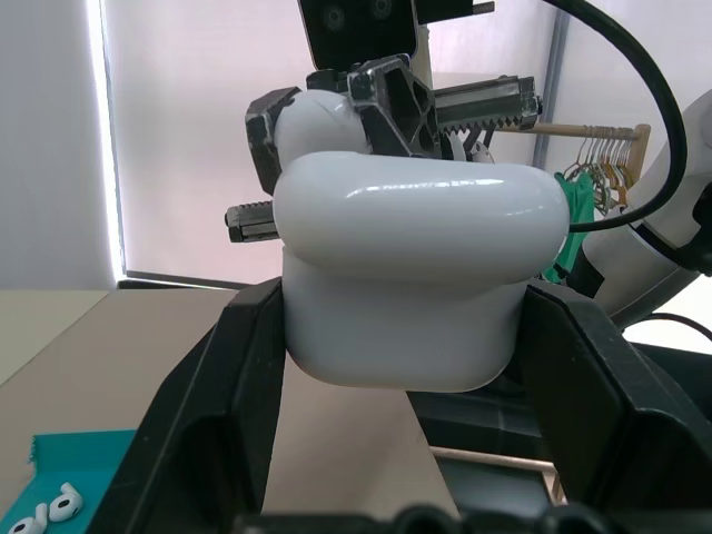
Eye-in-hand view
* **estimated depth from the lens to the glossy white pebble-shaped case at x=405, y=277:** 7.8 cm
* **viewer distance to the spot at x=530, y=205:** 7.2 cm
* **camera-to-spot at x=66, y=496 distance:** 29.9 cm
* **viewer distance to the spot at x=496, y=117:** 14.8 cm
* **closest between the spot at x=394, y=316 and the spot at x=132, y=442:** The spot at x=132, y=442
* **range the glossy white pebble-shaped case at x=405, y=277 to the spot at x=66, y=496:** 34.2 cm
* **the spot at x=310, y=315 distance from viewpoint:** 8.9 cm
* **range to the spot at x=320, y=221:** 7.2 cm
